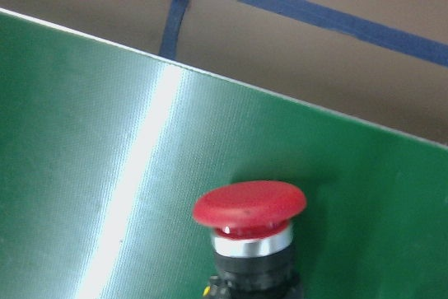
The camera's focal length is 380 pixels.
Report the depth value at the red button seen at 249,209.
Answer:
I'd say 12.2 cm.
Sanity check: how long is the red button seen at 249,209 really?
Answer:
I'd guess 3.8 cm.
